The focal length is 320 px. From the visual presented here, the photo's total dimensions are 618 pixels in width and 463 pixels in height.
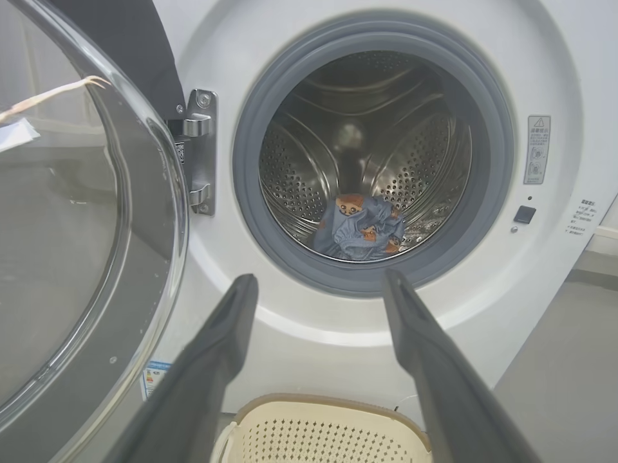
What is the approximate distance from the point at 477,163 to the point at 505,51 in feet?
0.405

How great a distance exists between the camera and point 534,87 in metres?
0.299

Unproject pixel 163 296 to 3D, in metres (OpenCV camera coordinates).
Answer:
(-0.098, 0.045, 0.219)

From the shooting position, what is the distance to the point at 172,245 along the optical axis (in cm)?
21.3

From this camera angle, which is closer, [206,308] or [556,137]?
[556,137]

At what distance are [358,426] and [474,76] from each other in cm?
47.8

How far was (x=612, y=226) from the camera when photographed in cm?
113.3

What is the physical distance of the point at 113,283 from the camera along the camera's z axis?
25.1cm

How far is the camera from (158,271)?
0.224 m

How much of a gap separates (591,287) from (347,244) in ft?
4.247

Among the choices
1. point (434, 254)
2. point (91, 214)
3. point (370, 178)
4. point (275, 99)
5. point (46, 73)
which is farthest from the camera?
point (370, 178)

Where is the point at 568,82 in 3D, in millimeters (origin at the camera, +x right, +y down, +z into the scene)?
(262, -151, 288)

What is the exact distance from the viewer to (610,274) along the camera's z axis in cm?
115.0

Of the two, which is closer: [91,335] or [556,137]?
[91,335]

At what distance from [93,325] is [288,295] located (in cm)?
23.3

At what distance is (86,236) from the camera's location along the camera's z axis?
0.722 feet

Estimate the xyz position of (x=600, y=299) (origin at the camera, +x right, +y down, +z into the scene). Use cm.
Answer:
(110.3, 26.0, 109.1)

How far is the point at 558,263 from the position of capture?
0.377 meters

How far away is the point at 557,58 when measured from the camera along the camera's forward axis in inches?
11.01

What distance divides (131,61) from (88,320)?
193mm

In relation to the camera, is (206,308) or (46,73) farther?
(206,308)

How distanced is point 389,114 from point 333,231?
281 mm

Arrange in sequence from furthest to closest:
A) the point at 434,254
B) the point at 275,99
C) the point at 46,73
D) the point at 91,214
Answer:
1. the point at 434,254
2. the point at 275,99
3. the point at 91,214
4. the point at 46,73
